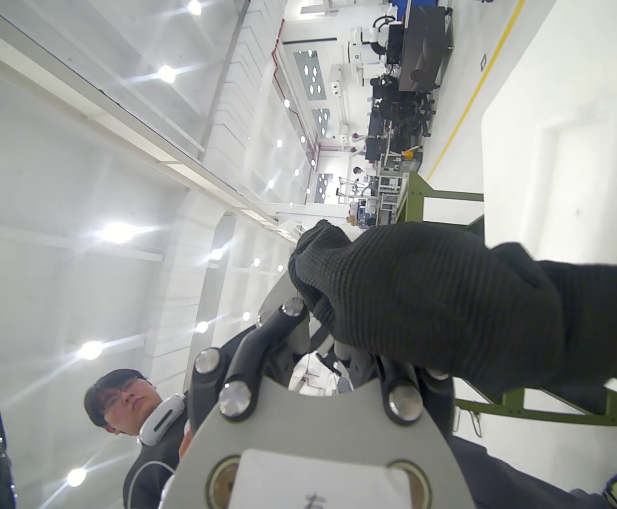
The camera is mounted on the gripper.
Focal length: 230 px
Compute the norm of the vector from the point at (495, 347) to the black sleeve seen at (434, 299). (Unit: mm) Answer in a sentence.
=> The point at (495, 347) and the black sleeve seen at (434, 299) are 24mm apart.
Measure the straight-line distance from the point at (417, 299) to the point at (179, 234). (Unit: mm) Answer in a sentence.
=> The point at (179, 234) lies at a distance from the point at (417, 299) of about 4719mm.
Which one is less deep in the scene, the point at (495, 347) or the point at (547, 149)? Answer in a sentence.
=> Of the point at (495, 347) and the point at (547, 149), the one in front from the camera's view is the point at (495, 347).
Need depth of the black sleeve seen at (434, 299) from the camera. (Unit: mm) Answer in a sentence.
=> Seen from the camera, the black sleeve seen at (434, 299) lies at a depth of 78mm.
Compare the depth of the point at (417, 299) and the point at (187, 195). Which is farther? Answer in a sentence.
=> Comparing how far the point at (417, 299) and the point at (187, 195) are from the camera, the farther is the point at (187, 195).
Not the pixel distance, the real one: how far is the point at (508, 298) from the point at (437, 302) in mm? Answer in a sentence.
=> Measured in 3D, the distance from the point at (508, 298) to the point at (437, 302) is 22mm.
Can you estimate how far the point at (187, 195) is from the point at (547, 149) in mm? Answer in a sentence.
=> The distance of the point at (547, 149) from the point at (187, 195) is about 4808mm.
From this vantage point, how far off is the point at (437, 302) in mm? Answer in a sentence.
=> The point at (437, 302) appears at a camera distance of 78mm.
